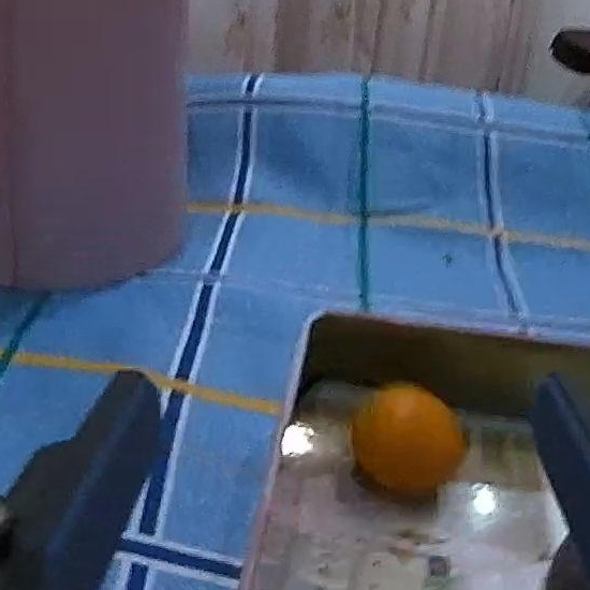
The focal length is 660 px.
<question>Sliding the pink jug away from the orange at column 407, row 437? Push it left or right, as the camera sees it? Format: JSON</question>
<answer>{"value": "left"}</answer>
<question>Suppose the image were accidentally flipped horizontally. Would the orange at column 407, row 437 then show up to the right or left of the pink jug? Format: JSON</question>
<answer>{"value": "left"}</answer>
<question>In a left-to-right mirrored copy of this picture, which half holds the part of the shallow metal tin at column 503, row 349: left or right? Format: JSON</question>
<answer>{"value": "left"}</answer>
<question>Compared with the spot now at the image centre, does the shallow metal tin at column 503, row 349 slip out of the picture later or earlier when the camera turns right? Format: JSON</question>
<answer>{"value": "later"}</answer>
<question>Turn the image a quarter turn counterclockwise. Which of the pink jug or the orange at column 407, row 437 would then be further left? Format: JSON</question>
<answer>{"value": "the pink jug"}</answer>
